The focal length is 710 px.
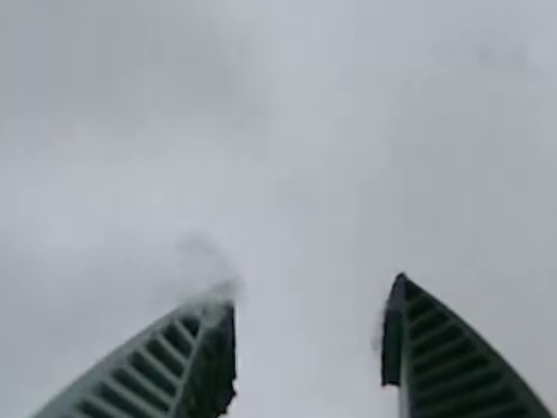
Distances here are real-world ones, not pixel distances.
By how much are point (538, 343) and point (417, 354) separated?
8.6 cm

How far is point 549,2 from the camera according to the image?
172 mm

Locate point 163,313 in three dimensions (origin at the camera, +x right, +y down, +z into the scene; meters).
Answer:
(-0.028, 0.025, 0.174)

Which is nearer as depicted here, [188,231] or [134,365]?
[134,365]

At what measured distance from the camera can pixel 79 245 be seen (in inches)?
6.71

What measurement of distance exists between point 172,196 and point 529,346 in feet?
0.318

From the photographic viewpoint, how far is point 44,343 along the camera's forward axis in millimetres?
173

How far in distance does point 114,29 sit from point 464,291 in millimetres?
106

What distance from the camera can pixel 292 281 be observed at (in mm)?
176

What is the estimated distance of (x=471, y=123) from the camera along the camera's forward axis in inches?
6.86

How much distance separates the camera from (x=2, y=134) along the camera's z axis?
6.54 inches

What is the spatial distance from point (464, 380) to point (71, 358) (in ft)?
0.342

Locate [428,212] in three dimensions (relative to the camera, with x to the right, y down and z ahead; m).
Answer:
(0.037, 0.001, 0.176)

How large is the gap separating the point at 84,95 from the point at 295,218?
58 mm

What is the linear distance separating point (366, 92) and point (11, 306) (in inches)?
3.90

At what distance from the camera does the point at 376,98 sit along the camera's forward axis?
0.172 metres

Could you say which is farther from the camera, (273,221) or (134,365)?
(273,221)

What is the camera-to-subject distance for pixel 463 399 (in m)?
0.099

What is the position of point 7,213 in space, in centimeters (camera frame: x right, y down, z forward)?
(-6.4, 0.1, 16.8)

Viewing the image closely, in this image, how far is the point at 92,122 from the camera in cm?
16.7
